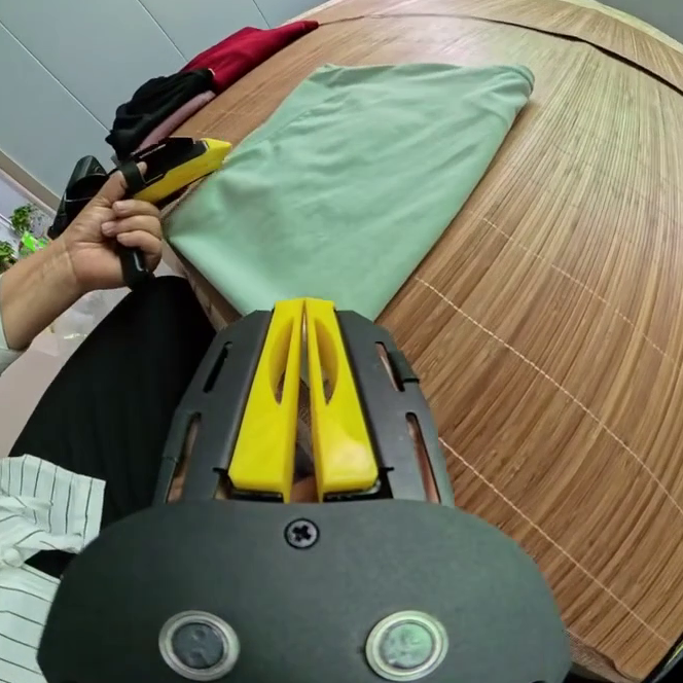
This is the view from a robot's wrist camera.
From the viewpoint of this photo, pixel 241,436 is 6.9cm away.
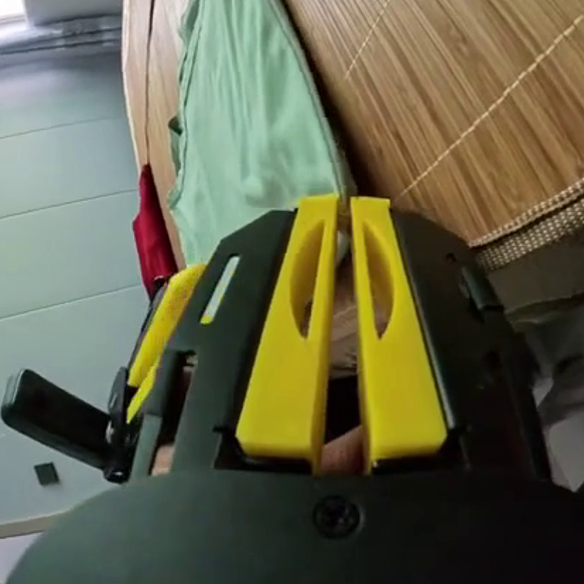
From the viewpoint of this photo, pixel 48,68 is 237.7cm away.
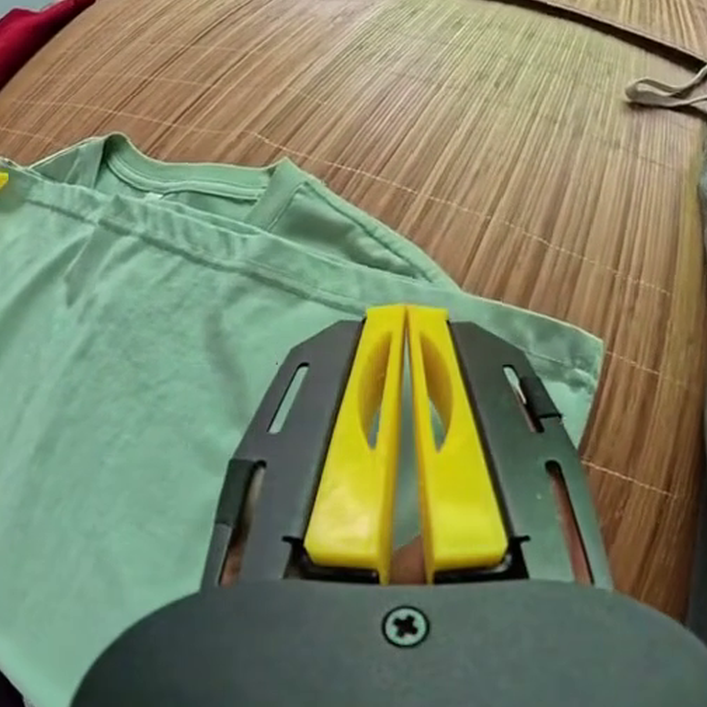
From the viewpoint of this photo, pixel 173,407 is 22.1cm away.
